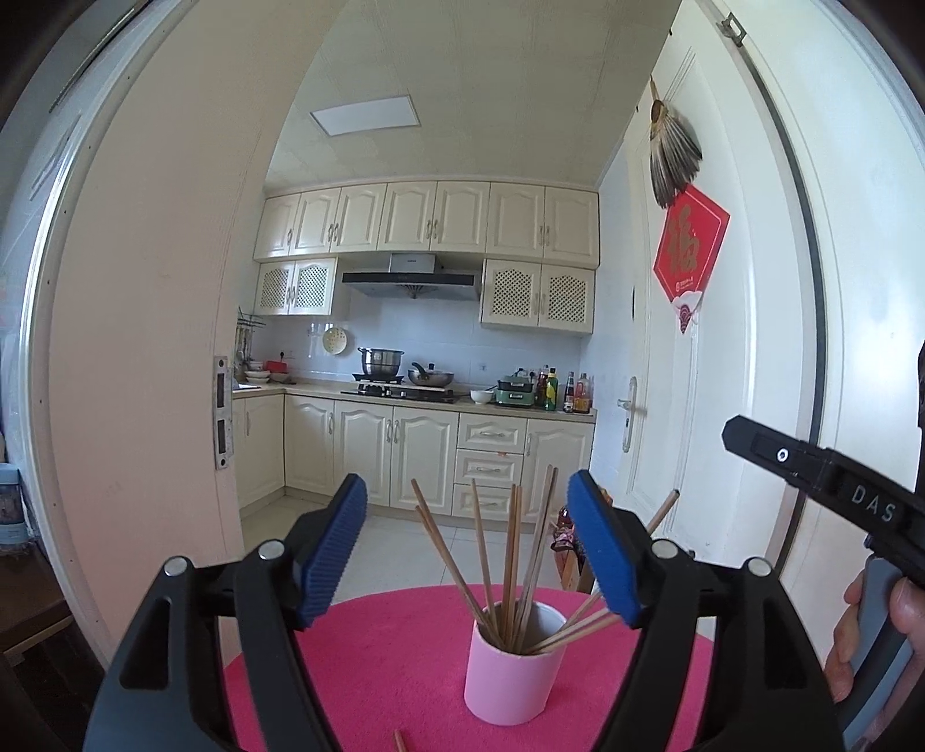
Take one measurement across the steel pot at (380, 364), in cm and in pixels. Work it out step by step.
True size: about 26.7 cm
Opposite edges: (361, 362), (400, 364)
Size in the image = sqrt((400 - 361)^2 + (364 - 362)^2) = 39 px
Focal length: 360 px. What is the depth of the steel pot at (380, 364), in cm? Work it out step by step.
Depth = focal length * true size / size in the image = 360 * 26.7 / 39 = 246.5 cm
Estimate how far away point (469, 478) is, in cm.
212.6
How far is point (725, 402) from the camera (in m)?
0.545
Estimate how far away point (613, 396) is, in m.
1.728
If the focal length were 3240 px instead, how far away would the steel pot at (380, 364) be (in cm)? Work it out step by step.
Depth = focal length * true size / size in the image = 3240 * 26.7 / 39 = 2218.2 cm
